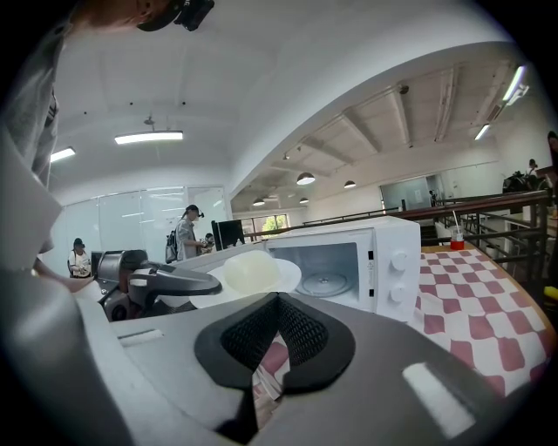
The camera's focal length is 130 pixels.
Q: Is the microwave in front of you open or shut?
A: The microwave is open.
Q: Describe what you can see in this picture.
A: Your gripper is in front of a white microwave and some pale dishware, with a checkered table surface to the right and people in a large white room behind.
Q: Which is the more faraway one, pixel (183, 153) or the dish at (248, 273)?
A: pixel (183, 153)
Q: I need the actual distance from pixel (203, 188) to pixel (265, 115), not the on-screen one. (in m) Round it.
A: 2.2
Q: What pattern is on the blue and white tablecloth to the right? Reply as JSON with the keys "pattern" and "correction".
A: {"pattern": "checkered", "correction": "The table covering is red and white, not blue and white."}
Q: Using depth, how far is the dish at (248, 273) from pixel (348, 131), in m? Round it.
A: 4.7
